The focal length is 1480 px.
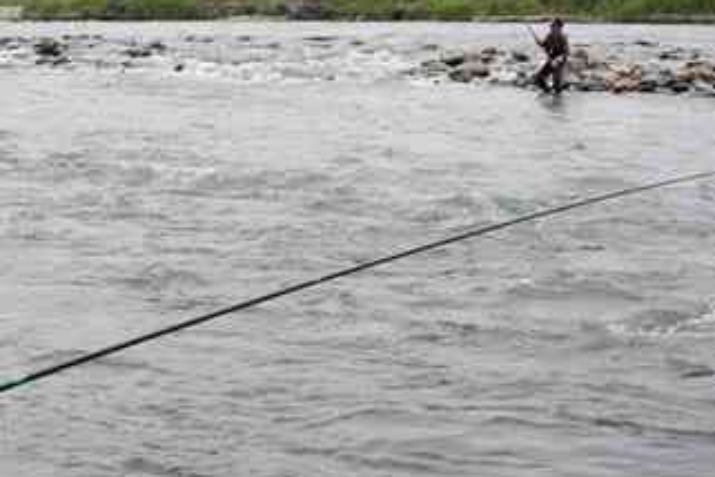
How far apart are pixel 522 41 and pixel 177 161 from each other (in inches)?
1057

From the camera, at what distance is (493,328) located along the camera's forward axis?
10.2 meters

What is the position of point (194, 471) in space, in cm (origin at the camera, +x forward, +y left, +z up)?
(719, 79, -114)

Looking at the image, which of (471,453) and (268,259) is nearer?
(471,453)

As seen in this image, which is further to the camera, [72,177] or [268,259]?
[72,177]

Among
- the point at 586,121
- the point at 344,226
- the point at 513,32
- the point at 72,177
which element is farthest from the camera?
the point at 513,32

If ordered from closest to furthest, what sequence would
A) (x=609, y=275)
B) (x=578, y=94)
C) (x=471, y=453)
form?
(x=471, y=453)
(x=609, y=275)
(x=578, y=94)

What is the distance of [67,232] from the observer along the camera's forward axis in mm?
13950

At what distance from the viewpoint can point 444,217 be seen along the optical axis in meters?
14.8

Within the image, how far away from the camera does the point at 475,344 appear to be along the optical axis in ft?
32.1

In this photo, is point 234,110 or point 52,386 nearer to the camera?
point 52,386

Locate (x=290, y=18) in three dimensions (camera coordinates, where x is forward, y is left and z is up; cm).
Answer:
(6670, 302, 970)

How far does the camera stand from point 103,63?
39331 millimetres

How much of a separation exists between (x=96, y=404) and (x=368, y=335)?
2.29 meters

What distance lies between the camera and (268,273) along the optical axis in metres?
12.2

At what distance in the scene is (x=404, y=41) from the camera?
46519mm

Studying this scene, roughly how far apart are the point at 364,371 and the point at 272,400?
834mm

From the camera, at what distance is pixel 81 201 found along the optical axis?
625 inches

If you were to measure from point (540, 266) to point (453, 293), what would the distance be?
48.3 inches

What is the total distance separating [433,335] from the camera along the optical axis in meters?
10.1

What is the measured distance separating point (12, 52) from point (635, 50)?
18949 mm

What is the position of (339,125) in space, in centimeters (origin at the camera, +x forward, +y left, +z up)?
(2337, 29, 174)

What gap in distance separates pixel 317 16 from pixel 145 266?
55.1 m
